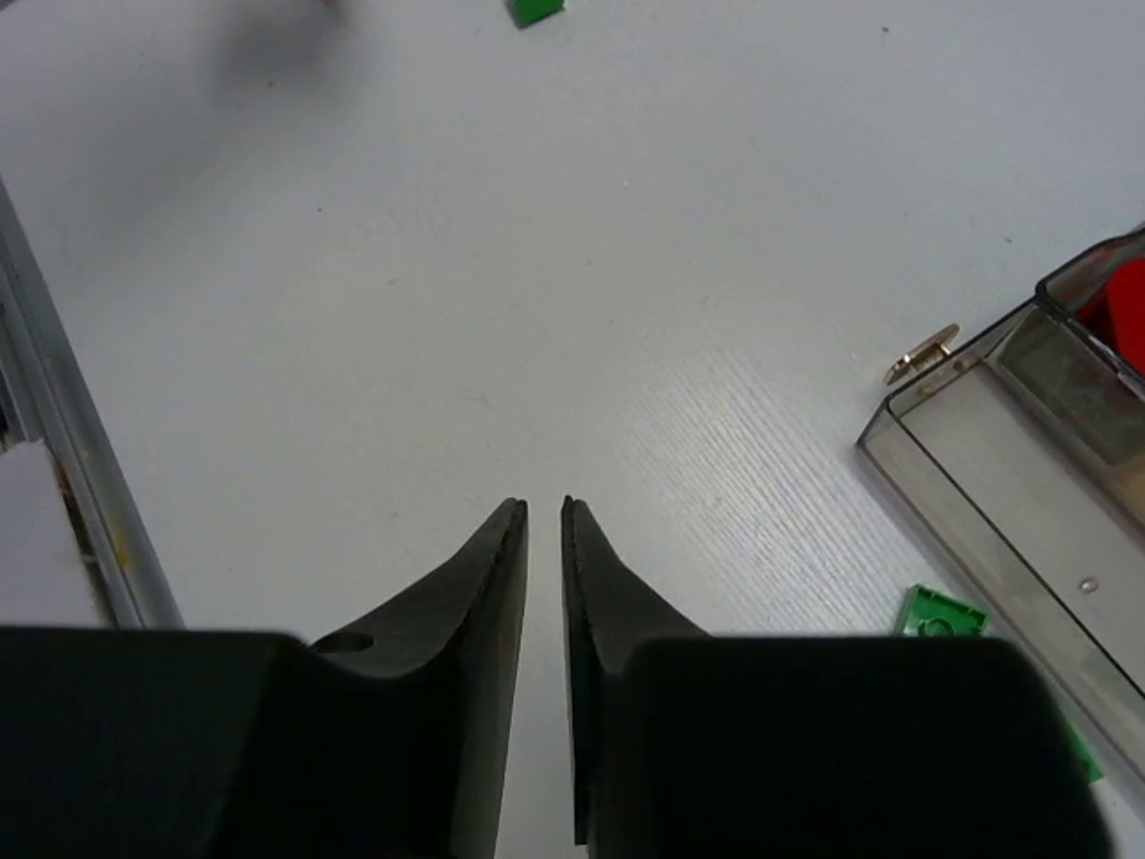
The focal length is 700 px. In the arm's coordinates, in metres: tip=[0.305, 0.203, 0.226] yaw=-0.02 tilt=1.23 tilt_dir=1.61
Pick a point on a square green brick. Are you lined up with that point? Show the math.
Square green brick: pixel (932, 616)
Where the gripper would land if it went straight down: (633, 613)
Error right in the picture ~ 0.135 m
Error up in the picture ~ -0.005 m
Picture right, in the arm's axes = (cos(yaw), sin(yaw)) = (cos(-0.02), sin(-0.02)) = (1.000, -0.020)
Picture up, in the arm's axes = (-sin(yaw), cos(yaw)) = (0.020, 1.000)
Move = error right * picture right + error up * picture up = 0.135 * (1.000, -0.020) + (-0.005) * (0.020, 1.000) = (0.135, -0.008) m
Target = tip + move = (0.305, 0.203) + (0.135, -0.008) = (0.440, 0.195) m
Length of the move = sqrt(0.135**2 + (-0.008)**2) = 0.135 m
Lined up (within 0.02 m)? 0.135 >= 0.02, so no
